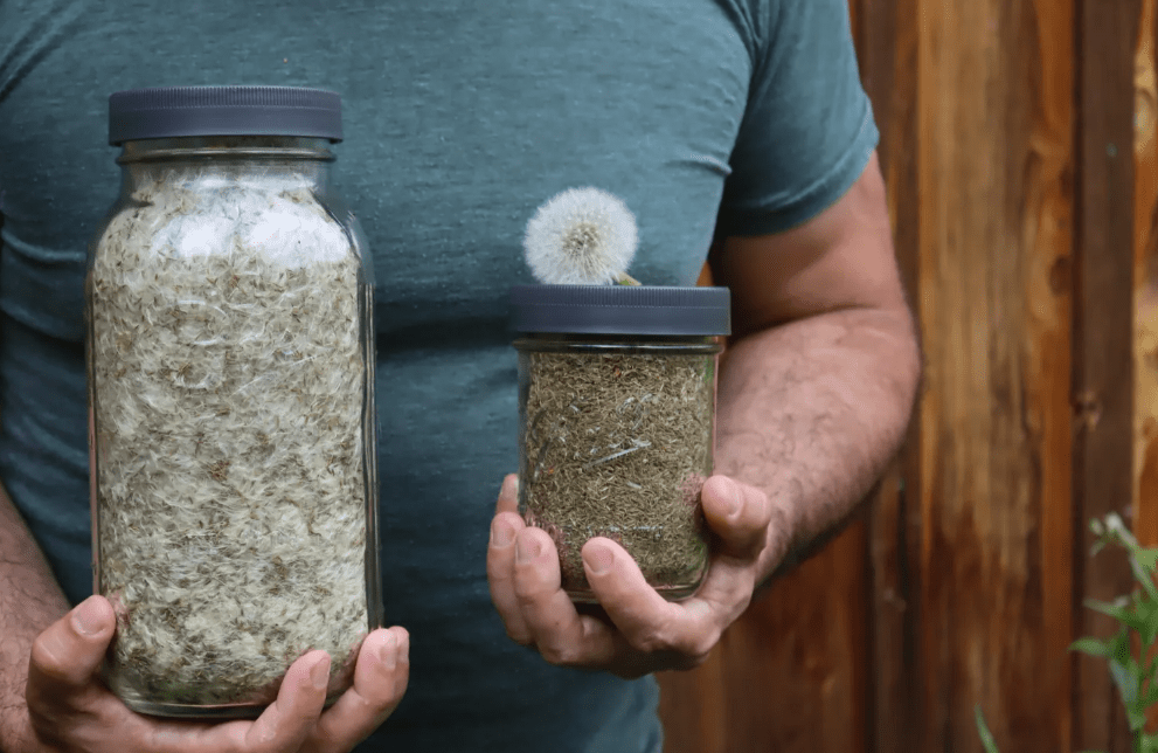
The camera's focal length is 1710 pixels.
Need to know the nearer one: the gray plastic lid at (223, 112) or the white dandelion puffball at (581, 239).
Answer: the gray plastic lid
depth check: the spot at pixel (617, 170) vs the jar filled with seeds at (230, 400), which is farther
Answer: The farther one is the spot at pixel (617, 170).
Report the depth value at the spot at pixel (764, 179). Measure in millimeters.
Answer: Maybe 988 mm.
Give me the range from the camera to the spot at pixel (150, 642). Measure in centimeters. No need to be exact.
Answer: About 67 cm from the camera.
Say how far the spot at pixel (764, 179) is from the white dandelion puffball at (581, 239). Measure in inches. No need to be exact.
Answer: Looks like 10 in.
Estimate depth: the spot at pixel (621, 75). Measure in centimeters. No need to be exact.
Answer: 88 cm from the camera.
